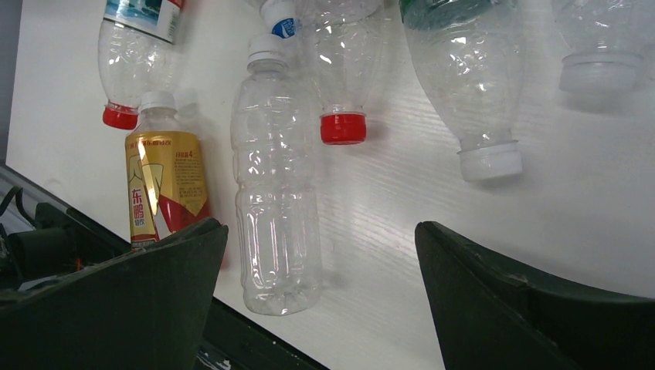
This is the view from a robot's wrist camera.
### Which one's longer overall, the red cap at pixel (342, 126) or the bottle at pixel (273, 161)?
the bottle

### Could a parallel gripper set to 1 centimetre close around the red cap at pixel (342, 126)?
nope

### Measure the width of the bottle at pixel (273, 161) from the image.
5.8 centimetres

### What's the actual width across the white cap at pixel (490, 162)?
1.7 centimetres

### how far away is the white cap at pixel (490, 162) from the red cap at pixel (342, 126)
9.4 centimetres

